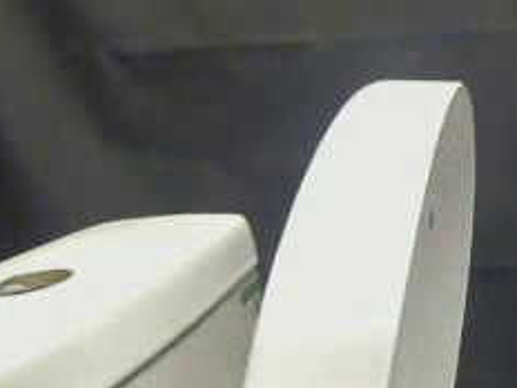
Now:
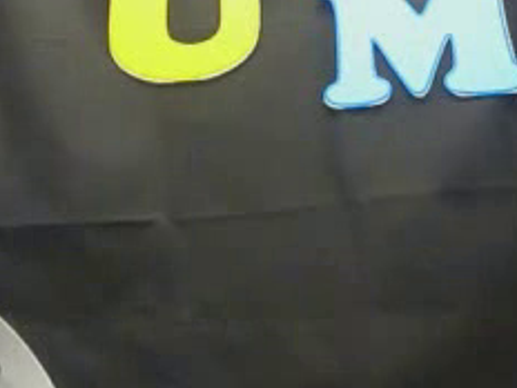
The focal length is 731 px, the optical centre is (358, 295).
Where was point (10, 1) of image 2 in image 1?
out of view
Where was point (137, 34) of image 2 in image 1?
out of view
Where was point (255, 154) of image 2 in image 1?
out of view
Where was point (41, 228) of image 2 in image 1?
[181, 57]
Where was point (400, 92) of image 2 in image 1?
out of view
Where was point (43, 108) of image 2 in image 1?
out of view
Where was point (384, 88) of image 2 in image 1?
out of view
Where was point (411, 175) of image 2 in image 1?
out of view
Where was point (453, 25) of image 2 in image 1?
out of view
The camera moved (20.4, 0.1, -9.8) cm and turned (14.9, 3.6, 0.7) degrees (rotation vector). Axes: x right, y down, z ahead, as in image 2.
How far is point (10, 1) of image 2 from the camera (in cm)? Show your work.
In image 1: out of view, so can't triangulate
Depth by eye ≈ 115.0 cm
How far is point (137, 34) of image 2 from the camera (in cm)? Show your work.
In image 1: out of view, so can't triangulate
Depth by eye ≈ 119.2 cm
